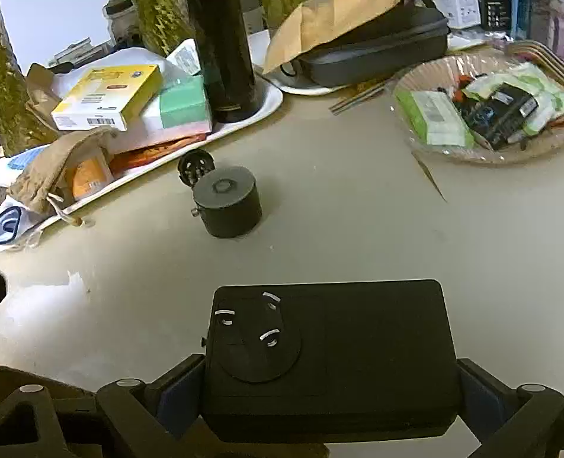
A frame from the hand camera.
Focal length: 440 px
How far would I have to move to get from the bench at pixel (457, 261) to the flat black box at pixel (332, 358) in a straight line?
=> 0.256 m
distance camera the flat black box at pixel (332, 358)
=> 0.117 m
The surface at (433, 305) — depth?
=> 0.125 m
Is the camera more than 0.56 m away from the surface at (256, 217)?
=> no
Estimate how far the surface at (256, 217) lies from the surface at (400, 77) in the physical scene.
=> 0.265 m
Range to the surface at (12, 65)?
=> 0.518 m
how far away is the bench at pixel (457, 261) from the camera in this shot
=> 0.339 m
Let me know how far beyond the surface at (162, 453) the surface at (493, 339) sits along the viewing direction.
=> 0.218 m
